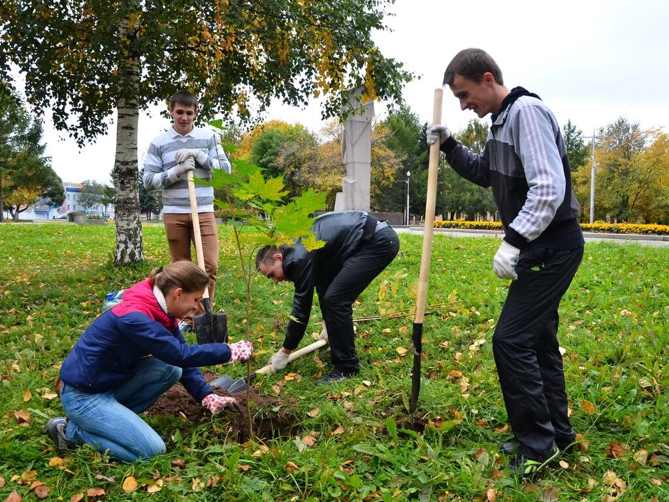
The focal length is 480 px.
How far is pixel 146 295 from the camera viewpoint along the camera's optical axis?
2350 mm

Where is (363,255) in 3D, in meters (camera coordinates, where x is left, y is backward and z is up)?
(-0.21, -3.39, -0.03)

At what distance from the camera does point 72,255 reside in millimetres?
9391

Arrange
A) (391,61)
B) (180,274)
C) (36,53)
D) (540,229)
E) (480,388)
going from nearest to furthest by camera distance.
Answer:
(540,229) → (180,274) → (480,388) → (36,53) → (391,61)

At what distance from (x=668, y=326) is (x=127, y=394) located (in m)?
3.68

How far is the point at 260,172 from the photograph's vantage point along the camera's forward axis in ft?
6.98

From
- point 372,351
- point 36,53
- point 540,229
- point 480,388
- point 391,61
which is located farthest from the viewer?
point 391,61

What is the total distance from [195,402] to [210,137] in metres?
2.51

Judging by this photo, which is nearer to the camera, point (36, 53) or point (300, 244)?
point (300, 244)

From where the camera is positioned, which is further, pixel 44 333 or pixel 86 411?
pixel 44 333

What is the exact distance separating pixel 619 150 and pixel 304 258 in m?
31.6

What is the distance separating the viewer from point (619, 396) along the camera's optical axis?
274 centimetres

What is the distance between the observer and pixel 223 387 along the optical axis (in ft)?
10.4

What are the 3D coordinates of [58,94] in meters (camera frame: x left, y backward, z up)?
(4.11, -7.10, 2.33)

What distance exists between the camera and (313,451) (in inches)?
90.9

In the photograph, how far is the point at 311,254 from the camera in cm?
310

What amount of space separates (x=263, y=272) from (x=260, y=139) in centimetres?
3735

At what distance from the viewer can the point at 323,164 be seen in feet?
98.8

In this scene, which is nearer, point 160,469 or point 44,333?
point 160,469

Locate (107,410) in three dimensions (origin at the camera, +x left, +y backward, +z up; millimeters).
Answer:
(1114, -2336, -780)

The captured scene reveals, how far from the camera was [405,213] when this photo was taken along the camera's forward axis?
1730 inches

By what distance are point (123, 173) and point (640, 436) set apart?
6.53m

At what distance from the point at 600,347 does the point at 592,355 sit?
0.17 m
